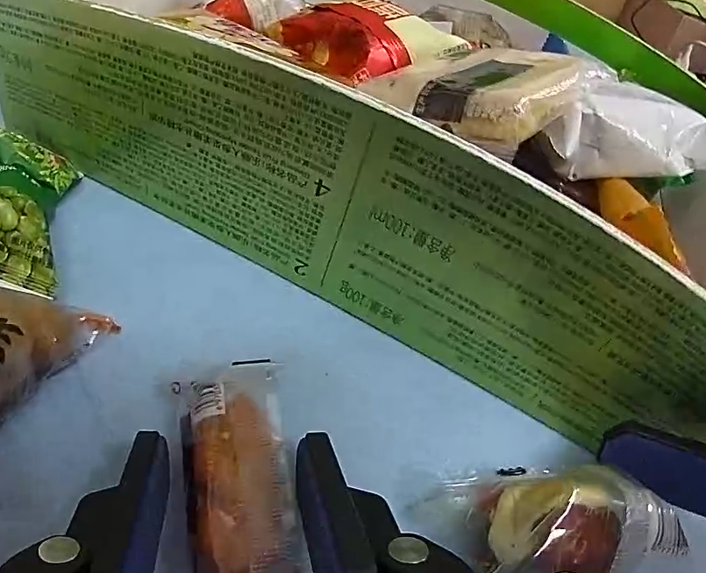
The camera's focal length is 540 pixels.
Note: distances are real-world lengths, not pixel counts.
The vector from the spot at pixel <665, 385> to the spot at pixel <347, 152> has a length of 4.1 inches.
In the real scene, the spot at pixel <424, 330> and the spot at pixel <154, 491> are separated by 3.5 inches, point to point.
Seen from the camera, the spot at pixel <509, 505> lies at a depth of 4.6 inches.
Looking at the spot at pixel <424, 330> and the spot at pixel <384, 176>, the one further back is the spot at pixel <424, 330>.
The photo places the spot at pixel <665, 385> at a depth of 5.0 inches.
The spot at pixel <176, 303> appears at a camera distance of 5.9 inches.
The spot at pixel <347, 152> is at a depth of 4.9 inches.
